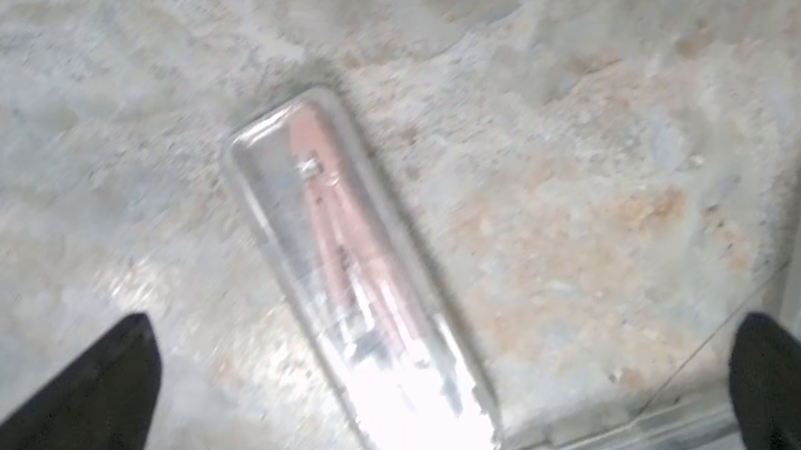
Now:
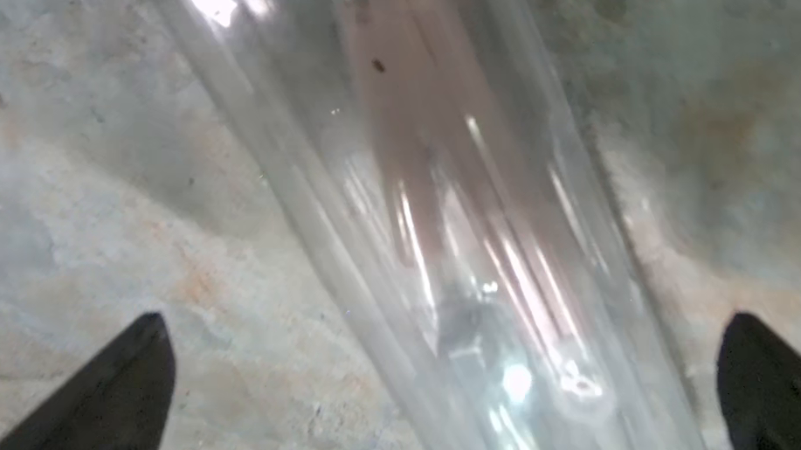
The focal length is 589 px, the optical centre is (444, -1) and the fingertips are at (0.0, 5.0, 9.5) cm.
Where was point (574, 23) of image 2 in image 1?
[399, 183]
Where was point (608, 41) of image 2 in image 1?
[414, 190]
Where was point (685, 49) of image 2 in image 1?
[445, 189]
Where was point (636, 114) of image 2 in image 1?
[432, 223]
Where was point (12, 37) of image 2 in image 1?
[144, 224]
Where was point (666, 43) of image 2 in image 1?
[437, 188]
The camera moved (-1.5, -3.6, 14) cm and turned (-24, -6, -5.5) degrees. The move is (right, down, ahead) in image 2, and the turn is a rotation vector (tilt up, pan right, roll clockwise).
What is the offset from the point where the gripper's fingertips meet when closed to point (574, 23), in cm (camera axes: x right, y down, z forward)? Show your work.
Match in image 1: (399, 183)
Lens distortion: small
Without the rotation = (399, 183) rotated by (24, 6, 5.5) degrees = (457, -72)
Shift in x = 457 - 574 = -117 px
Pixels from centre = 457 - 444 = 13 px
Depth = (focal length * move right - pixels from centre * move ahead) / shift = (589 * (-1.5) - 13 * 14) / (-117) = (-883.5 - 182) / (-117) = -1065.5 / (-117) = 9.1 cm
Right of the camera = (x - centre x) * depth / focal length = (574 - 444) * 9.1 / 589 = 2.0 cm
Down from the camera = (y - centre y) * depth / focal length = (23 - (-1)) * 9.1 / 589 = 0.4 cm
From the fingertips = (right, down, depth) - fingertips = (2.0, 0.4, 9.1) - (0.0, 5.0, 9.5) = (2.0, -4.6, -0.4) cm
Between the fingers? no
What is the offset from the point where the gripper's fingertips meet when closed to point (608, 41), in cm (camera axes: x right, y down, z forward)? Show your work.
Match in image 1: (414, 190)
Lens distortion: small
Without the rotation = (414, 190) rotated by (24, 6, 5.5) degrees = (471, -64)
Shift in x = 471 - 608 = -137 px
Pixels from centre = 471 - 444 = 27 px
Depth = (focal length * move right - pixels from centre * move ahead) / shift = (589 * (-1.5) - 27 * 14) / (-137) = (-883.5 - 378) / (-137) = -1261.5 / (-137) = 9.2 cm
Right of the camera = (x - centre x) * depth / focal length = (608 - 444) * 9.2 / 589 = 2.6 cm
Down from the camera = (y - centre y) * depth / focal length = (41 - (-1)) * 9.2 / 589 = 0.7 cm
From the fingertips = (right, down, depth) - fingertips = (2.6, 0.7, 9.2) - (0.0, 5.0, 9.5) = (2.6, -4.3, -0.3) cm
Between the fingers? no
